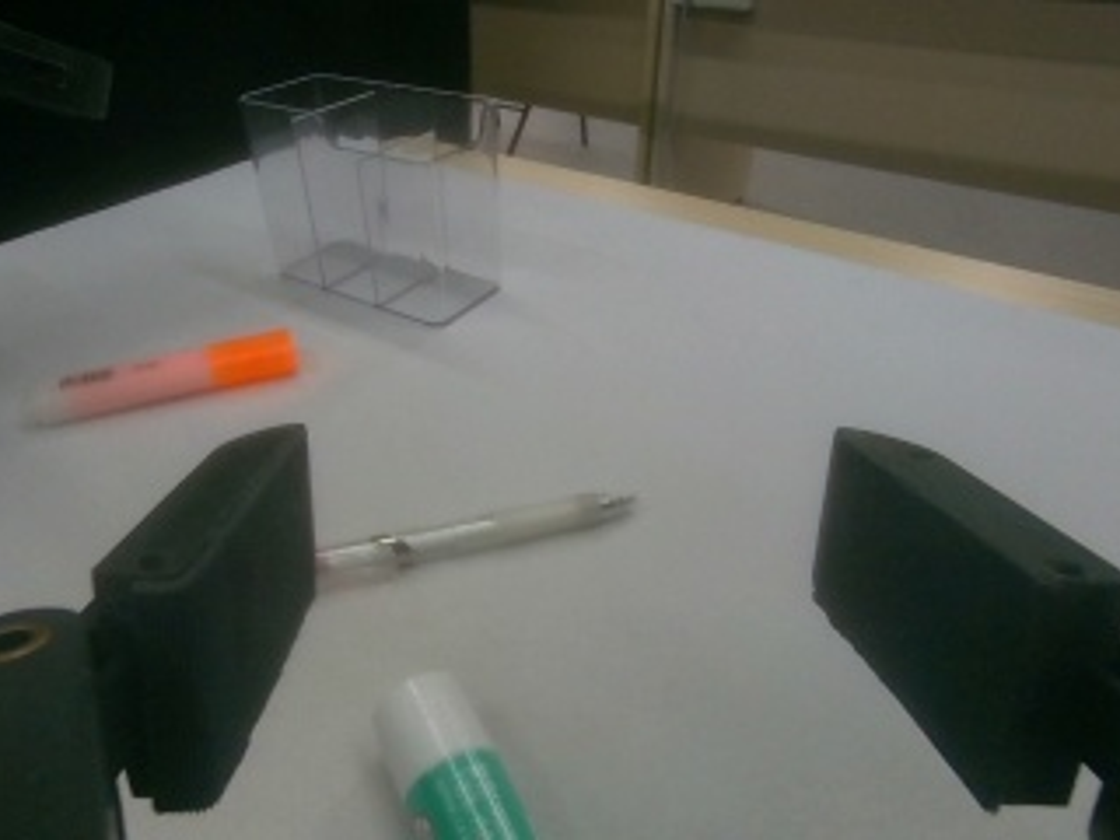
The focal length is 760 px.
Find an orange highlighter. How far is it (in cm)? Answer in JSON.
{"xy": [257, 358], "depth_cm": 35.3}
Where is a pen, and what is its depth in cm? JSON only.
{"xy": [509, 526], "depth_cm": 27.2}
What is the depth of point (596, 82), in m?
1.871
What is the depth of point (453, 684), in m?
0.200
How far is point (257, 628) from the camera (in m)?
0.080
